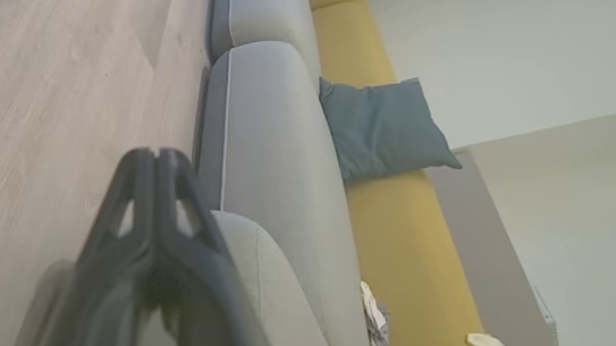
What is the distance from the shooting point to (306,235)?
1.296m

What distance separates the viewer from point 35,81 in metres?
0.842

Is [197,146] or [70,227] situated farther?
[197,146]

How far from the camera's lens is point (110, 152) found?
3.519 ft

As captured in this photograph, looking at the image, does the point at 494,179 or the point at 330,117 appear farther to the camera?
the point at 494,179

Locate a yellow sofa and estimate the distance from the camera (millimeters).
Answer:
[389, 204], 2047 millimeters

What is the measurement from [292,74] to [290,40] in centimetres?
27.3

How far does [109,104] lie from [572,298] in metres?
1.914

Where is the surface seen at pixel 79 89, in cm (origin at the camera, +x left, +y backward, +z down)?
(42.8, -99.1, -15.5)

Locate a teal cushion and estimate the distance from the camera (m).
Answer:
[385,127], 2.151 m

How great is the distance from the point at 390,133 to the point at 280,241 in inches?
38.32

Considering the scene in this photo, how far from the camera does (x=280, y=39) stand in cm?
195.7

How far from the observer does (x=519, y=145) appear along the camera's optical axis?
102.76 inches

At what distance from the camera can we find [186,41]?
1.768m

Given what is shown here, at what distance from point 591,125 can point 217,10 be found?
1590 mm

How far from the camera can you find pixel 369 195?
208.7 centimetres

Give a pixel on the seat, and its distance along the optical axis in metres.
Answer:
[281, 149], 1.496 metres

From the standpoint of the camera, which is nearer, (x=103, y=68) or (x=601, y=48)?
(x=103, y=68)

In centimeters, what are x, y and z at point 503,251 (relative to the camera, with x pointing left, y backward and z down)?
(-63.9, -213.6, 25.5)

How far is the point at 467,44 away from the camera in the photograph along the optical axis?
9.892ft
